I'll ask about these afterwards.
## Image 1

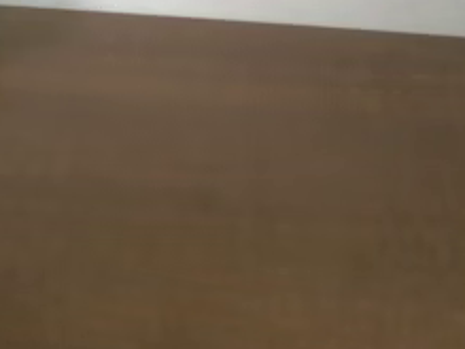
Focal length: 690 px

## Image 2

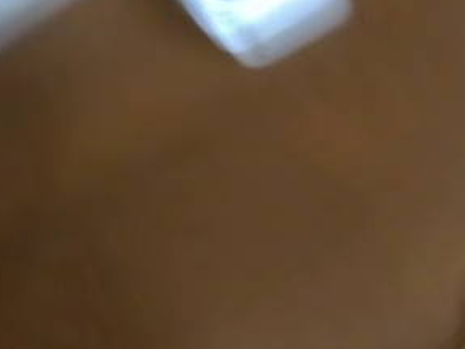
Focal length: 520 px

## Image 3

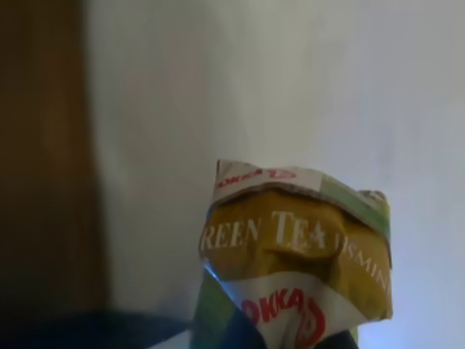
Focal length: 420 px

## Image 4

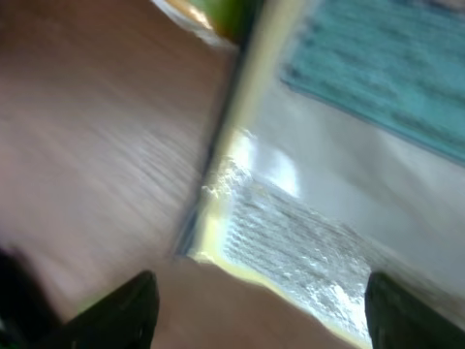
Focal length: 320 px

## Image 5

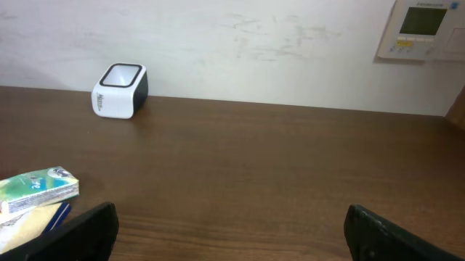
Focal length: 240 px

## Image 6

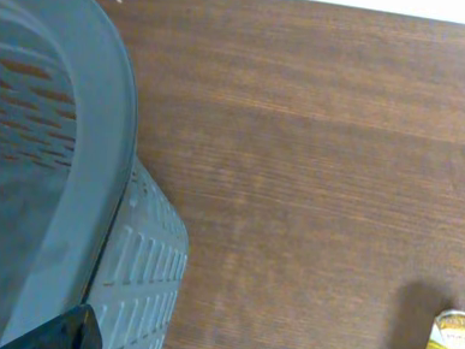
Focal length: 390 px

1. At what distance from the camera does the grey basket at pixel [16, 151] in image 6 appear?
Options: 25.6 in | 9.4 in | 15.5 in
15.5 in
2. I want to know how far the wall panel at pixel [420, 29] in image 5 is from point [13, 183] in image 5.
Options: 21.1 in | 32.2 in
32.2 in
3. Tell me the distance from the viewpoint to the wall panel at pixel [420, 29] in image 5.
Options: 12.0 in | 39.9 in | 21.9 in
21.9 in
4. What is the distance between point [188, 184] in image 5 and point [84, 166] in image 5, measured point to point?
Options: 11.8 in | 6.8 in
6.8 in
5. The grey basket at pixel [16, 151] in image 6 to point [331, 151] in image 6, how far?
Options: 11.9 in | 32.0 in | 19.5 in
11.9 in
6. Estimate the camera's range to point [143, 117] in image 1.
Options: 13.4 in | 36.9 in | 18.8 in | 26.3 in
18.8 in
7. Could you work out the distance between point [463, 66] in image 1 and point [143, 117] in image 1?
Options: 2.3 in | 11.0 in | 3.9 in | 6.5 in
11.0 in
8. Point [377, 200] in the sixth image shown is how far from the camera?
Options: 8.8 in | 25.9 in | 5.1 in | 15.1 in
15.1 in
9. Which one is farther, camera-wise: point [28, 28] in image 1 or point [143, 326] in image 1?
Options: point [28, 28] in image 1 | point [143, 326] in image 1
point [28, 28] in image 1
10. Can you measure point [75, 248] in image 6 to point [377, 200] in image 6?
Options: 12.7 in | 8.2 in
12.7 in
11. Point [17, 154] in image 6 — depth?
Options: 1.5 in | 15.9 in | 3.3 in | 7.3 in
15.9 in
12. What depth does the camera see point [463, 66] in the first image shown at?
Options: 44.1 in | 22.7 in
22.7 in
